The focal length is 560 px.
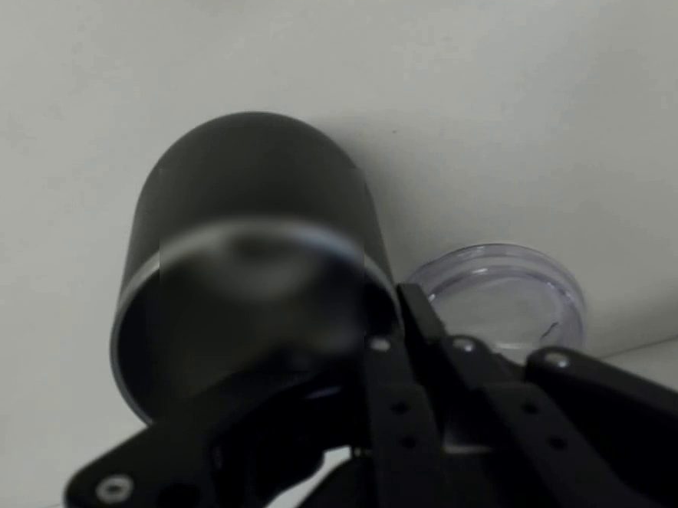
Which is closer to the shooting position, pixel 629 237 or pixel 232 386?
pixel 232 386

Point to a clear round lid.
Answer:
(503, 288)

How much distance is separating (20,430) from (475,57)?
37.2cm

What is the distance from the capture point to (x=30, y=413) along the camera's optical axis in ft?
1.19

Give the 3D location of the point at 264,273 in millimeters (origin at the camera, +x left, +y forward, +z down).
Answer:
(17, 130, 4)

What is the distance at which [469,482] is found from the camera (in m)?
0.09

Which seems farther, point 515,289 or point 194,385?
point 515,289

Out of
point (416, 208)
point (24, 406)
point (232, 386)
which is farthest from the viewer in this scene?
point (24, 406)

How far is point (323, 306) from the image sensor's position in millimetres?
135

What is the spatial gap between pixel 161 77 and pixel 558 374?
0.642 ft

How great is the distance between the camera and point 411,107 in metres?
0.23

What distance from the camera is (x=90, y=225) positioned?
11.01 inches

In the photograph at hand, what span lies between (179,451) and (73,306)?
25.2 cm

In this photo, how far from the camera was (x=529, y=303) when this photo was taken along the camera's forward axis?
25.6 centimetres

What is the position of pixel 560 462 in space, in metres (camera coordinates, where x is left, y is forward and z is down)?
(-0.032, 0.087, 0.031)

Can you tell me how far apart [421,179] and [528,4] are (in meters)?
0.07

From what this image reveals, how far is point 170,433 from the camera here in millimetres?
94

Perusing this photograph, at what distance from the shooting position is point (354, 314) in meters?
0.14
